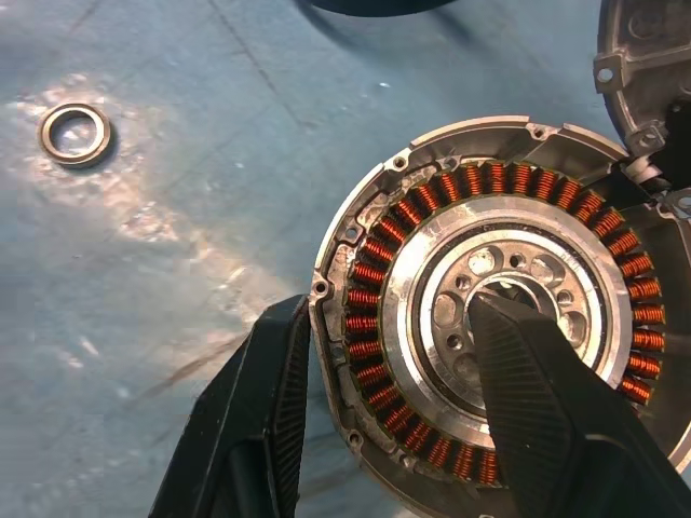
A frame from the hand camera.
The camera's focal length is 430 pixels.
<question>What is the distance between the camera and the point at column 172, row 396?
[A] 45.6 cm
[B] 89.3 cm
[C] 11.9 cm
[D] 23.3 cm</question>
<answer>[C]</answer>
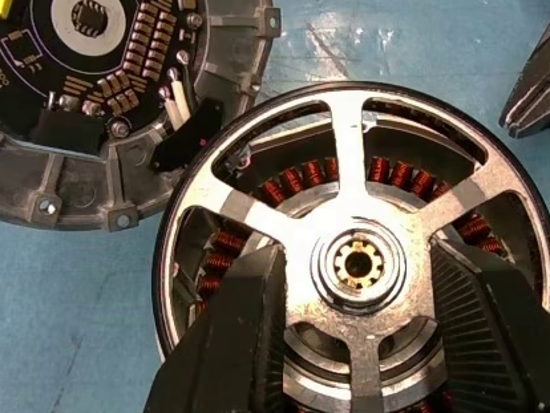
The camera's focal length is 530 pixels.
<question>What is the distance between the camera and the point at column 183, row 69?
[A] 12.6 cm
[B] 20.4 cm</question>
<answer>[A]</answer>
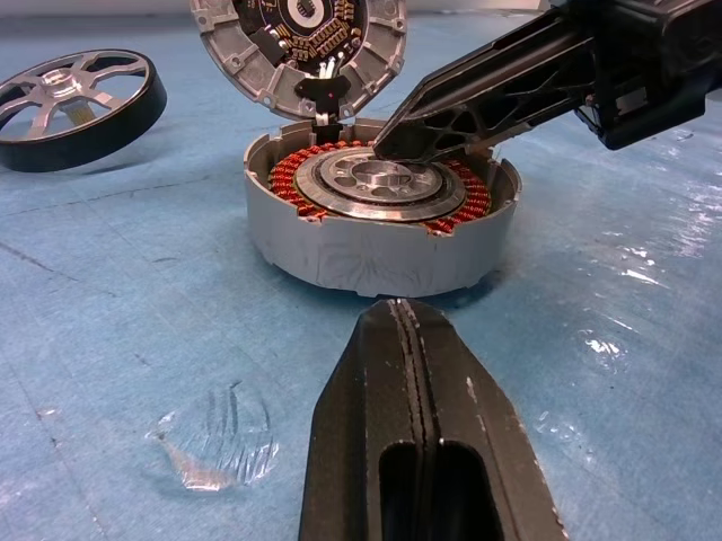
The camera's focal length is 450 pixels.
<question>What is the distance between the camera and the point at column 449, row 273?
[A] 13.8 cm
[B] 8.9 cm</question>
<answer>[A]</answer>
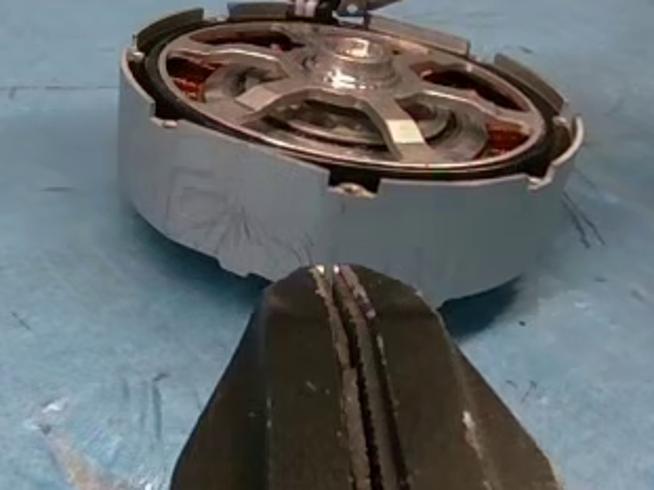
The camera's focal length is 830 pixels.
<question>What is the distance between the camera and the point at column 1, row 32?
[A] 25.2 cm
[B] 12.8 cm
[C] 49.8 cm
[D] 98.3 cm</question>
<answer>[A]</answer>
